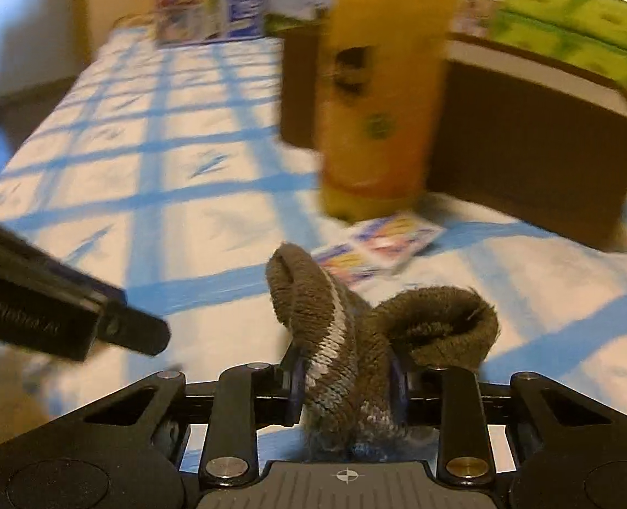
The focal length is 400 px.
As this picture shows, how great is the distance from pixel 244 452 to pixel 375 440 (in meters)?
0.06

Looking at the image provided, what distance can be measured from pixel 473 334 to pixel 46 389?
8.14 inches

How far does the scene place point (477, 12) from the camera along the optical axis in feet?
2.01

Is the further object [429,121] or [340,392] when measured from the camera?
[429,121]

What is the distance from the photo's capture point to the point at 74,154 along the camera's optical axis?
391 millimetres

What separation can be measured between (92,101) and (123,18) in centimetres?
108.6

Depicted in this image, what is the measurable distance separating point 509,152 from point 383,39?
0.14m

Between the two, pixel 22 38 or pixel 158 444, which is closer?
pixel 158 444

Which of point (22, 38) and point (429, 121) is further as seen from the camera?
point (22, 38)

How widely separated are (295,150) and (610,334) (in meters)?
0.32

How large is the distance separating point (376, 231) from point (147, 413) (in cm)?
23.2

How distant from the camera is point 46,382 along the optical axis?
0.18m

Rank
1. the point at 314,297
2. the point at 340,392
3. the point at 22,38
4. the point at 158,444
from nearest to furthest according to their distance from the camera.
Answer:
the point at 158,444, the point at 340,392, the point at 314,297, the point at 22,38

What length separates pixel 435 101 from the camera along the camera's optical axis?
26.0 cm

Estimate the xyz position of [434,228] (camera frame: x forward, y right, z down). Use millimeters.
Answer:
(277, 84, -18)

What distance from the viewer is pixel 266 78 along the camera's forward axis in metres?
0.62

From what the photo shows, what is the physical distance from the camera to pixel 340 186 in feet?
0.96

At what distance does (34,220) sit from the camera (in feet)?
0.96

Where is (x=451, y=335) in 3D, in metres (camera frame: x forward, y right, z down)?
(0.141, 0.050, 0.030)

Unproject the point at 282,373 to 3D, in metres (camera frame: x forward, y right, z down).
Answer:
(0.103, -0.008, 0.031)

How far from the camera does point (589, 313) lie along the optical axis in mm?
227

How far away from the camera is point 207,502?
50mm

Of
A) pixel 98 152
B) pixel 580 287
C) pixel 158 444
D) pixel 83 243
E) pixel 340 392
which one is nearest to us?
pixel 158 444
